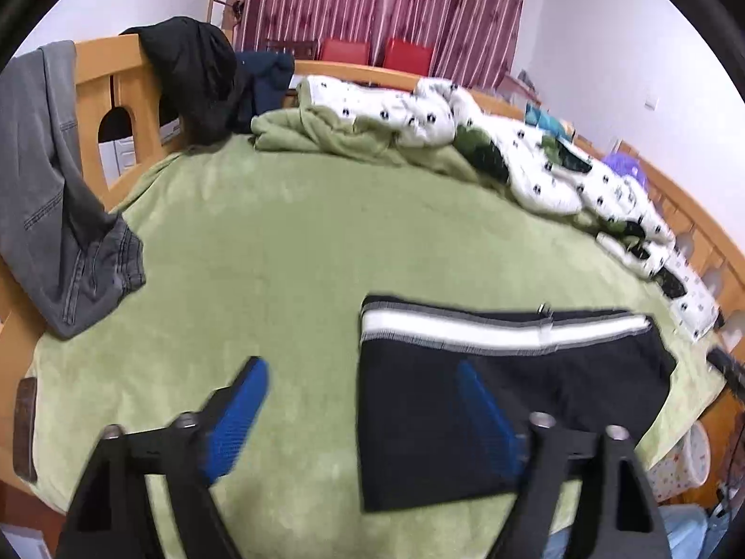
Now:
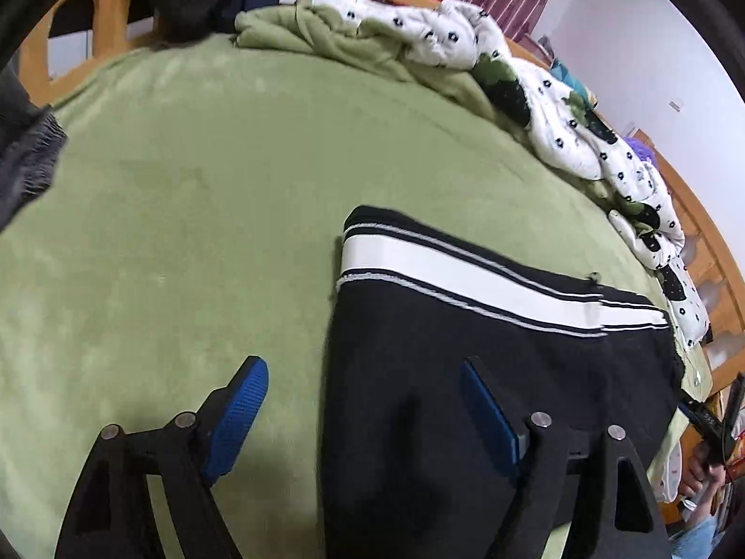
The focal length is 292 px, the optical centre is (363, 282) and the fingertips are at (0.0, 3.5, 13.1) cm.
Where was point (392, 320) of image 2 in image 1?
[391, 364]
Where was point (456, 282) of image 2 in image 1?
[431, 332]
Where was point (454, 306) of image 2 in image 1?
[430, 348]
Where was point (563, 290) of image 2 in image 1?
[519, 322]
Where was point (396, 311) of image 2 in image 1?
[393, 358]
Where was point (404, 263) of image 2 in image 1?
[398, 324]
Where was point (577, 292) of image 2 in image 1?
[532, 321]
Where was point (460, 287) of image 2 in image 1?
[434, 335]
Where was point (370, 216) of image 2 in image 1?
[376, 297]
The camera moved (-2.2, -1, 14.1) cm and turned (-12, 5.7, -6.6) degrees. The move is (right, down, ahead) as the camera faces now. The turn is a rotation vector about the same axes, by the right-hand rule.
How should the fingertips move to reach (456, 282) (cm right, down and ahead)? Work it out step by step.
Match in image 1: (431, 332)
Lens distortion: small
Corrected for the turn = (431, 332) rotated by (12, -5.7, 6.6) degrees = (398, 276)
Disparity in x = 398 − 456 = -58 px
Pixels from centre = 398 − 363 = 35 px
Depth = (focal length × move right − pixels from centre × move ahead) / disparity = (292 × (-2.2) − 35 × 14.1) / (-58) = (-642.4 − 493.5) / (-58) = -1135.9 / (-58) = 19.6 cm
Right of the camera ≈ 6.5 cm
Down from the camera ≈ -0.1 cm
Offset = (right, down, depth) − fingertips = (6.5, -0.1, 19.6) − (0.0, 3.5, 13.1) = (6.5, -3.6, 6.5) cm
Between the fingers? no
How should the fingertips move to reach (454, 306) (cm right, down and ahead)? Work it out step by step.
Match in image 1: (430, 348)
Lens distortion: small
Corrected for the turn = (430, 348) rotated by (12, -5.7, 6.6) degrees = (394, 291)
Disparity in x = 394 − 454 = -60 px
Pixels from centre = 394 − 363 = 31 px
Depth = (focal length × move right − pixels from centre × move ahead) / disparity = (292 × (-2.2) − 31 × 14.1) / (-60) = (-642.4 − 437.1) / (-60) = -1079.5 / (-60) = 18.0 cm
Right of the camera ≈ 5.8 cm
Down from the camera ≈ 1.5 cm
Offset = (right, down, depth) − fingertips = (5.8, 1.5, 18.0) − (0.0, 3.5, 13.1) = (5.8, -2.0, 4.9) cm
Between the fingers? no
